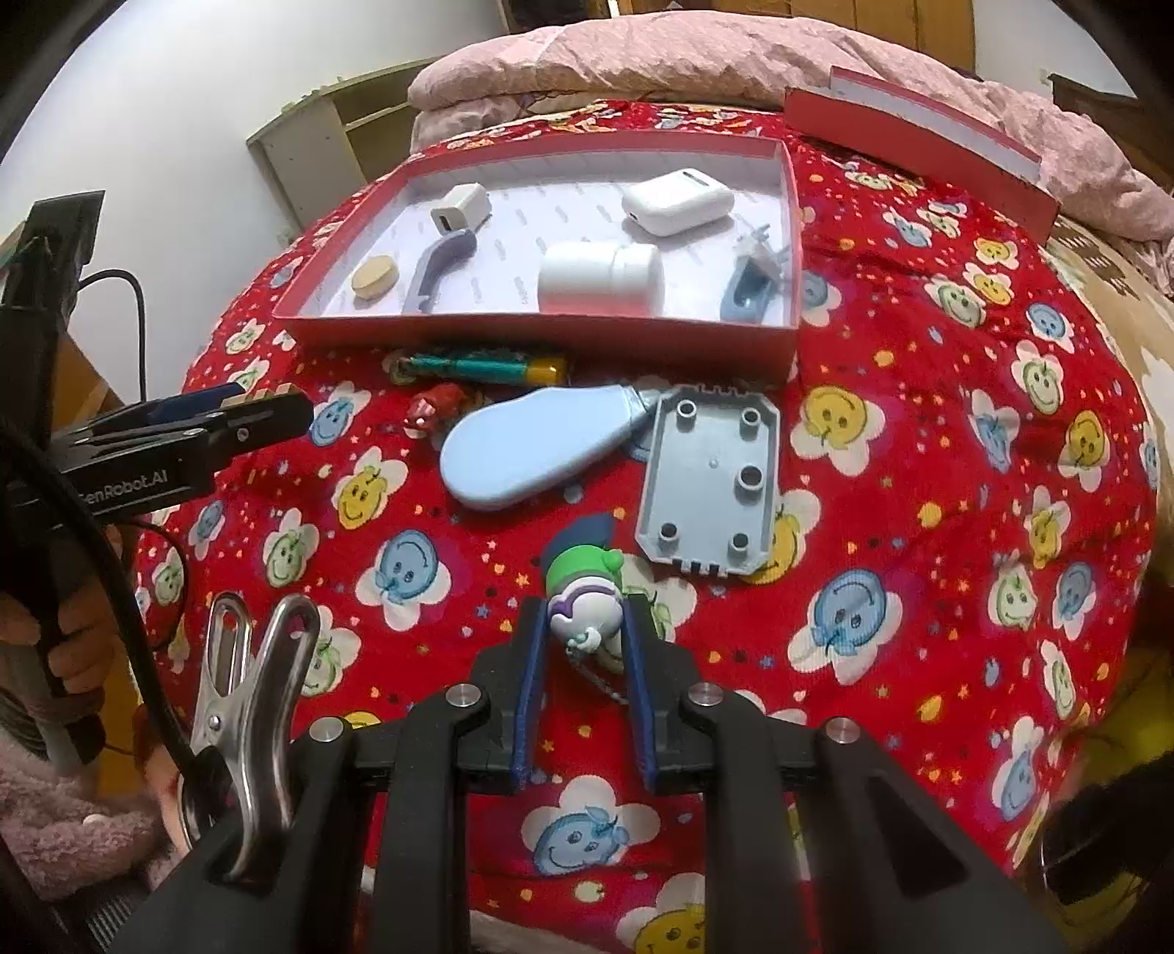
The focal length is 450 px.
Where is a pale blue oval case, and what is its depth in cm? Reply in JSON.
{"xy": [527, 454], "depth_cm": 15.5}
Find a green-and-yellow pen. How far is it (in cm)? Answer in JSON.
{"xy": [486, 366], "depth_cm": 17.4}
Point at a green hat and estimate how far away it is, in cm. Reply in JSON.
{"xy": [587, 594], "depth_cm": 11.0}
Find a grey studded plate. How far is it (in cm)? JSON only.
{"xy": [709, 488], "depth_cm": 14.7}
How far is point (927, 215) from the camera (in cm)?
19.0
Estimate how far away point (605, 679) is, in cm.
13.0
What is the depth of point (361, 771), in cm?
6.1
